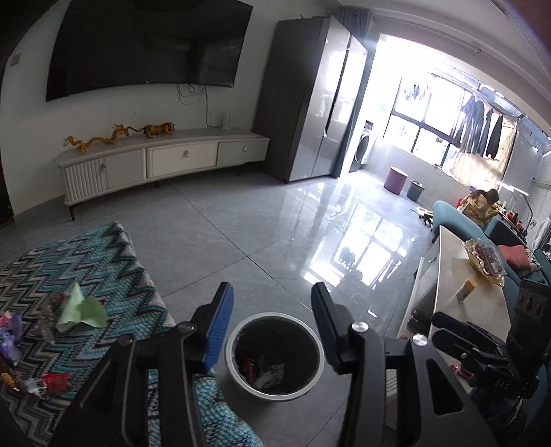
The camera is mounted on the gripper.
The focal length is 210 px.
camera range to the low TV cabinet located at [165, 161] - 52.1 in.
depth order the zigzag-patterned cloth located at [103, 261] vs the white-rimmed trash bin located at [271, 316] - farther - The white-rimmed trash bin.
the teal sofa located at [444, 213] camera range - 58.6 in.
